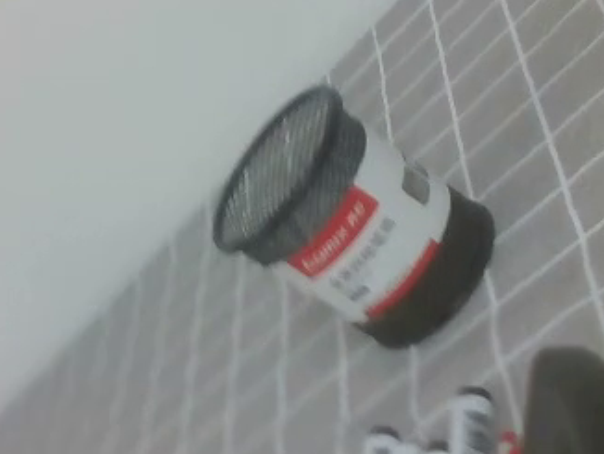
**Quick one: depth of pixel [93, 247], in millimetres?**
939 millimetres

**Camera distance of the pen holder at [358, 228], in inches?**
19.2 inches

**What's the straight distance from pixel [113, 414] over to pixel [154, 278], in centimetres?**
13.7 centimetres

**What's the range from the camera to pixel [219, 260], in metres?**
0.802 metres

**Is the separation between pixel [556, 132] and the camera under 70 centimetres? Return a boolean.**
true

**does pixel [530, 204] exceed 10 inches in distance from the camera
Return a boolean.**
true

